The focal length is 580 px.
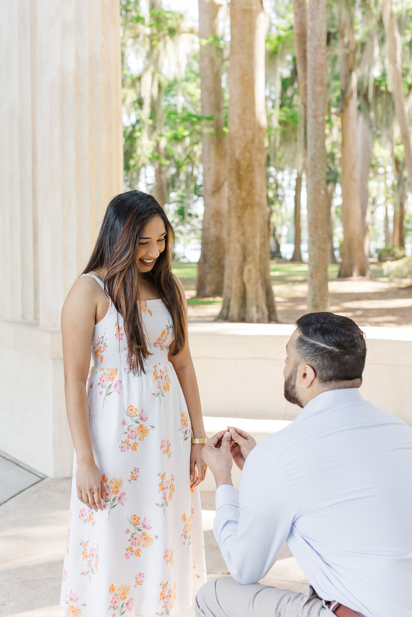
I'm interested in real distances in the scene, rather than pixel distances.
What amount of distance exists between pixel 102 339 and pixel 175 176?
17.7m

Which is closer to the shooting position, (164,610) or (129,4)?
(164,610)

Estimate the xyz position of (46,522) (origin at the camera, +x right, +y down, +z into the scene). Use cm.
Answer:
(-96, 129, 350)

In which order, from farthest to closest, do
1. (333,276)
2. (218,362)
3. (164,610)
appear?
(333,276) > (218,362) > (164,610)

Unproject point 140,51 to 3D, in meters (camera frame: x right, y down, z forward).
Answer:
(-1.42, -5.61, 12.67)

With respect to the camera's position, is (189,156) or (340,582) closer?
(340,582)

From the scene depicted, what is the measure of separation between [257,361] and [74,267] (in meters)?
1.53

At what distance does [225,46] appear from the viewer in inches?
436

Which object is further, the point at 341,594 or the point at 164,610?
the point at 164,610

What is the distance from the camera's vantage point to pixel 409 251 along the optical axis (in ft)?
133

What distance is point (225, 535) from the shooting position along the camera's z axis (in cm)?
154

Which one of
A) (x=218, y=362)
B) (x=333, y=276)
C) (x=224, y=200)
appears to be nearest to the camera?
(x=218, y=362)

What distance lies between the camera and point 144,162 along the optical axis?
49.6 ft

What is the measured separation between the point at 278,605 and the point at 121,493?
0.67 m

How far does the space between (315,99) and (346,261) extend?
30.1 ft

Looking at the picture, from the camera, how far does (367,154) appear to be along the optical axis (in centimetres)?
1839

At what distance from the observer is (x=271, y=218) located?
23.3m

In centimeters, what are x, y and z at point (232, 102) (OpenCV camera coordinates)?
(38, -293, 824)

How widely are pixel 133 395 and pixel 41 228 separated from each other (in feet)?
8.83

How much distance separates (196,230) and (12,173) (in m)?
29.1

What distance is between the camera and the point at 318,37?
6789 millimetres

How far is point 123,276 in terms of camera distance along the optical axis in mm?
1940

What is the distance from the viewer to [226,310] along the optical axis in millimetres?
8625
